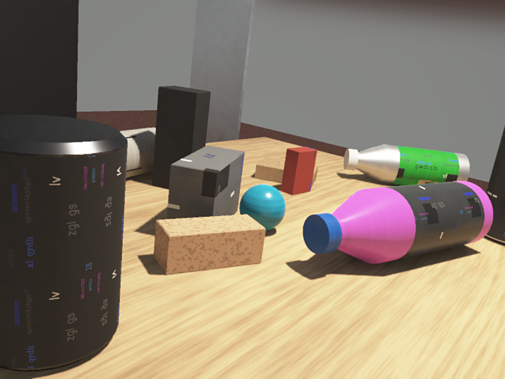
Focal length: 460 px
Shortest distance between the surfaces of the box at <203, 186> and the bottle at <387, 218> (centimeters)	7.3
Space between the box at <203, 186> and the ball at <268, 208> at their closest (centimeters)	1.0
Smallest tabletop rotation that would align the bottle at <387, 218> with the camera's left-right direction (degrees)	34
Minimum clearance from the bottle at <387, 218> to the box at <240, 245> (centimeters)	3.0
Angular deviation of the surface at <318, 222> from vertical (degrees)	0
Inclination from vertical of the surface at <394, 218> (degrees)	31
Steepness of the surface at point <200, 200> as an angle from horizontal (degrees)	90
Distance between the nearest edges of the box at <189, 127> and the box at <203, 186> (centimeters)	3.4
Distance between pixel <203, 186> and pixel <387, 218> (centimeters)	14.6
